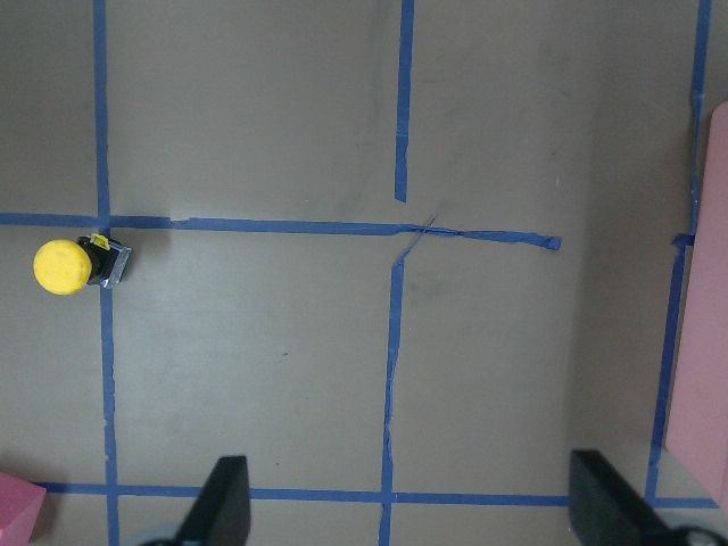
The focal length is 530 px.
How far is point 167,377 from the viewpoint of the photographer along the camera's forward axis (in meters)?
0.456

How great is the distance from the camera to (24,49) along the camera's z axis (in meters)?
0.418

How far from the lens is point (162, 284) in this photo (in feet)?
1.459

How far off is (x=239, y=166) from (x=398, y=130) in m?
0.133

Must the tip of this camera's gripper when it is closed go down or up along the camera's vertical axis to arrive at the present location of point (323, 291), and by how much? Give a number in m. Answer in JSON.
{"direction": "up", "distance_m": 0.043}

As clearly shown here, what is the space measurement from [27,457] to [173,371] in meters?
0.156

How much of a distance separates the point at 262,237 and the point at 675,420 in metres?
0.386

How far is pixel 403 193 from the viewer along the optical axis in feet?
1.430

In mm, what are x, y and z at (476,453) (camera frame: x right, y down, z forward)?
(98, 158, 468)

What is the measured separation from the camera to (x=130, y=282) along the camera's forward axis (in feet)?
1.458

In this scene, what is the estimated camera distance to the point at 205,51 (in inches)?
16.50

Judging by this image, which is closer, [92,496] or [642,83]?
[642,83]

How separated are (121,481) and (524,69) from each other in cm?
49.3

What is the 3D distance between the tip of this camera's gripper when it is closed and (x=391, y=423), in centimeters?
31.2

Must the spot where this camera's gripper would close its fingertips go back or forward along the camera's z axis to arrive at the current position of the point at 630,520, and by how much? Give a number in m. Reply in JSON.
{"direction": "back", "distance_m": 0.050}

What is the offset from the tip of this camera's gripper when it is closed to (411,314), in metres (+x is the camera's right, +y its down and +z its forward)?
(0.027, -0.024, 0.290)

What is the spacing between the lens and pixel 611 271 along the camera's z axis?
0.446m

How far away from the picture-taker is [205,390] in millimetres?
458

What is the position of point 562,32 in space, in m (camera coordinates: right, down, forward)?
(0.157, -0.193, 0.419)

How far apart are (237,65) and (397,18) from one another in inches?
5.21

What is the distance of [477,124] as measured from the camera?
1.406 feet

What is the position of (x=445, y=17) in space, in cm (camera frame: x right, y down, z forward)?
(6.3, -20.3, 41.7)

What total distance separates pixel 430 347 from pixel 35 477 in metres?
0.369

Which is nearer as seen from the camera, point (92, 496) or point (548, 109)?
point (548, 109)
